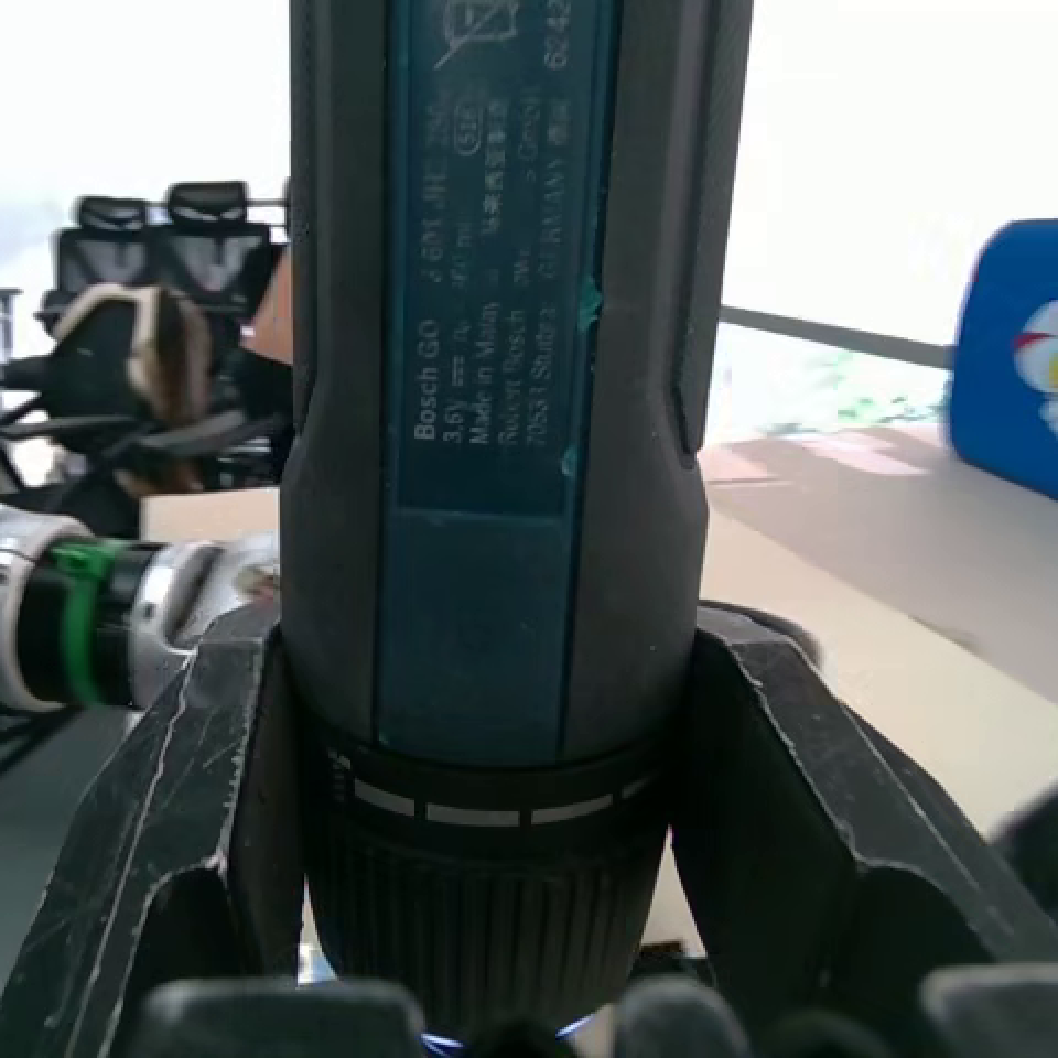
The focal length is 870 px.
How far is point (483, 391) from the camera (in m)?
0.063
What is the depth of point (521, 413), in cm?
6.3
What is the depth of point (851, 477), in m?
0.678
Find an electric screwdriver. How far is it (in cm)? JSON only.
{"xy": [514, 164], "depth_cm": 6.0}
